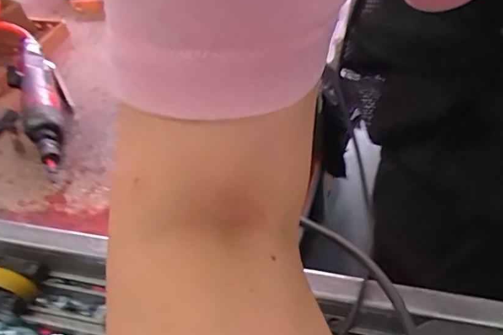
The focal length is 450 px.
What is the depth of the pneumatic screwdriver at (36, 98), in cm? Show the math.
Edge pixels: (28, 36), (53, 177)
True span across the view ≈ 16.4 cm
Span in the image = √((53 - 28)² + (177 - 36)²) = 143 px
Depth = focal length · true span / span in the image = 450 · 16.4 / 143 = 51.6 cm
